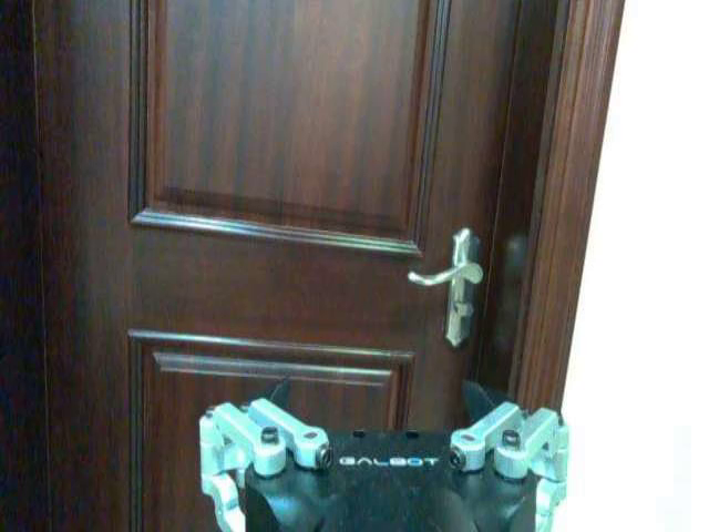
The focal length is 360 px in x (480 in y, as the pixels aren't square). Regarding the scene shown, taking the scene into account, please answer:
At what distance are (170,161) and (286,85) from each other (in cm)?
21.0

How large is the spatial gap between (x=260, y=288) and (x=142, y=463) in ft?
1.060

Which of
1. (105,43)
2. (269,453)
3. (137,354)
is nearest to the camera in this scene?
(269,453)

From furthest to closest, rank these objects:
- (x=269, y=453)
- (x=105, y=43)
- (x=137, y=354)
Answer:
1. (x=137, y=354)
2. (x=105, y=43)
3. (x=269, y=453)

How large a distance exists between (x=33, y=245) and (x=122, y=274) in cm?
12.6

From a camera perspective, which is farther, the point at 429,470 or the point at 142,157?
the point at 142,157

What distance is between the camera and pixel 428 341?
2.159 ft

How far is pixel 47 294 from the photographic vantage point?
589mm

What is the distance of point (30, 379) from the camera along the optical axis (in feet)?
1.893

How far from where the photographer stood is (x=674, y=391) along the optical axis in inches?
23.81

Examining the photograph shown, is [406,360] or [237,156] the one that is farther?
[406,360]

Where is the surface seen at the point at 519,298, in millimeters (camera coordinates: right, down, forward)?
(250, 33, 567)

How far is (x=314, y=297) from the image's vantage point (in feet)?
2.066

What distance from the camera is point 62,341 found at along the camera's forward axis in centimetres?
60.3

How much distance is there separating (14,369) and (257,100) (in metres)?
0.482

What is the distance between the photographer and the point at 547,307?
53.8 cm

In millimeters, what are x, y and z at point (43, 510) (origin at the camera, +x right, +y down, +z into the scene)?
(-549, 313, 627)

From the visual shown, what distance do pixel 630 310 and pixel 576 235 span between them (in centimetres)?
15.9

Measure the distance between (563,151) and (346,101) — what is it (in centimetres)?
33.5

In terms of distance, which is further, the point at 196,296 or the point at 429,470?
the point at 196,296

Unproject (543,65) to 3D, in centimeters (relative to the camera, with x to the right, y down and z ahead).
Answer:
(27.7, -23.1, 54.4)

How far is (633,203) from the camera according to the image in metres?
0.558

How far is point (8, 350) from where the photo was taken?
53.4cm
